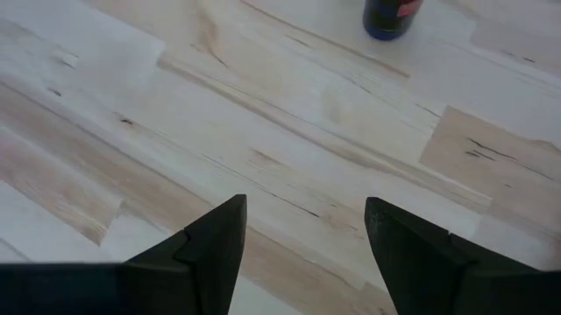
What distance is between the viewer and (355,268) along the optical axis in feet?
0.64

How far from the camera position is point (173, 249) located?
64 millimetres

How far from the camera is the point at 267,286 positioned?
207 millimetres

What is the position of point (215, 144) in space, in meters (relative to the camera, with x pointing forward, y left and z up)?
(0.220, 0.051, 0.011)

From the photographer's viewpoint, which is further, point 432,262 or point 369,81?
point 369,81

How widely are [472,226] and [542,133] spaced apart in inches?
2.90

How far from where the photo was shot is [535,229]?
178 millimetres

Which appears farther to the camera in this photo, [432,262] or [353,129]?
[353,129]

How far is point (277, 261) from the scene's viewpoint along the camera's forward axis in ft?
0.68

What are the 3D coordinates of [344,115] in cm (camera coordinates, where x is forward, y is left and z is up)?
(20.4, -4.6, 3.1)

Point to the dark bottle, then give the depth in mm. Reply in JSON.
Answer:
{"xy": [391, 16], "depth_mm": 171}

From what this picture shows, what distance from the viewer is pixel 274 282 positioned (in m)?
0.21

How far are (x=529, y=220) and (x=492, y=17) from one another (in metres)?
0.14

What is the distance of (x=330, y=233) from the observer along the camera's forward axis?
7.91 inches

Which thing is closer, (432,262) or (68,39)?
(432,262)

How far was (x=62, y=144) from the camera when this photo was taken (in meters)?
0.25

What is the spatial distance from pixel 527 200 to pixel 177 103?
0.26 metres

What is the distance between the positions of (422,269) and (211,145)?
179 millimetres
